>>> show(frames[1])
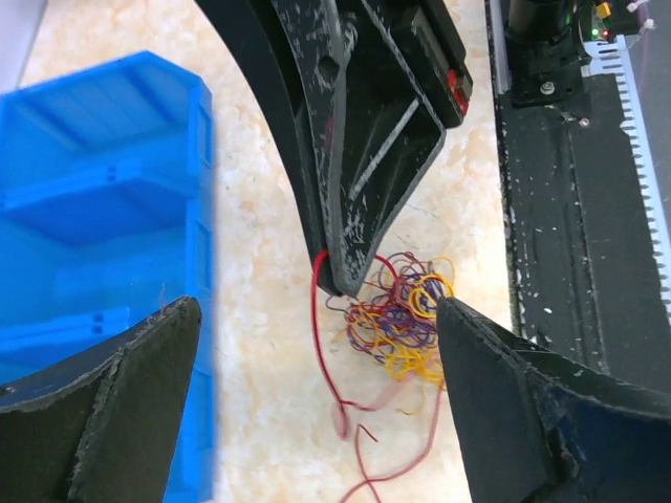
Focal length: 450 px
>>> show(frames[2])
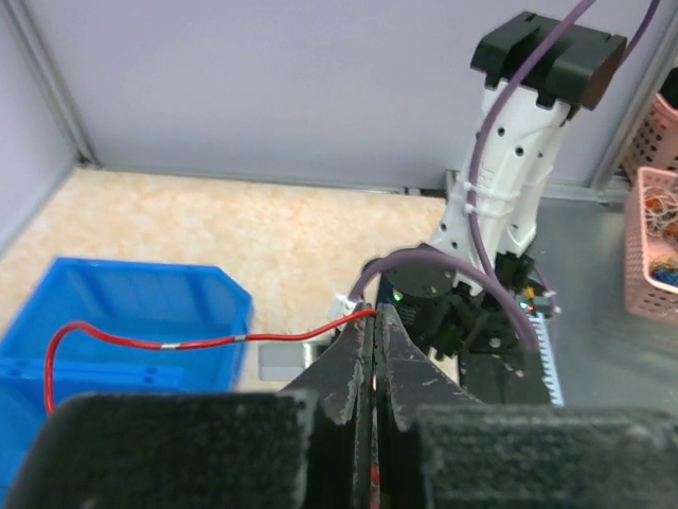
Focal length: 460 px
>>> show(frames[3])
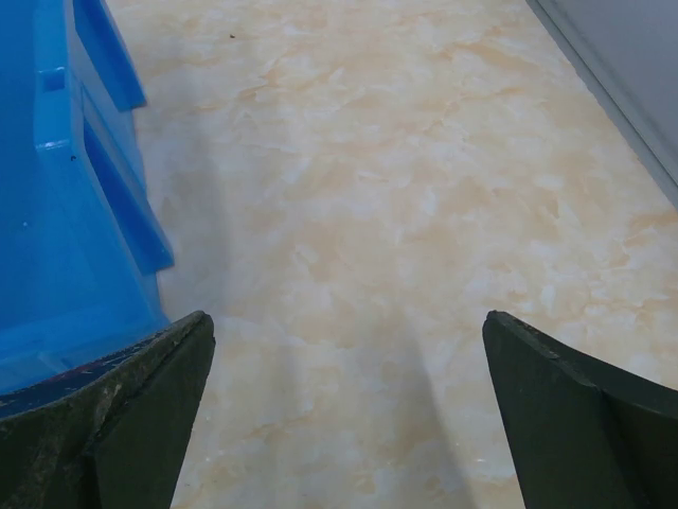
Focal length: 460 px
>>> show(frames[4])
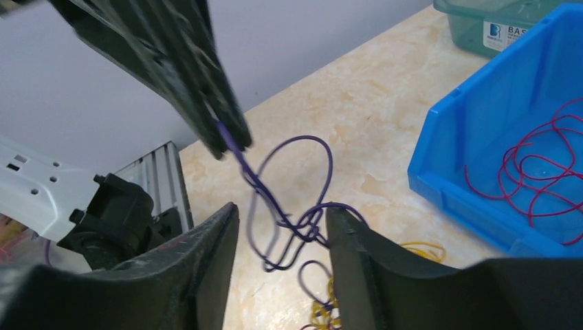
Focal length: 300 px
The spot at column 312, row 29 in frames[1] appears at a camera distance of 5.5 in.
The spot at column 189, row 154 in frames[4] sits 23.1 in from the camera.
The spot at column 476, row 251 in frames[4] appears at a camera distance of 11.2 in.
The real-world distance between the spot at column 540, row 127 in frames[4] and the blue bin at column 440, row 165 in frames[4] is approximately 5.6 in.
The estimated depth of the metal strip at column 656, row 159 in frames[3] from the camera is 11.2 in.
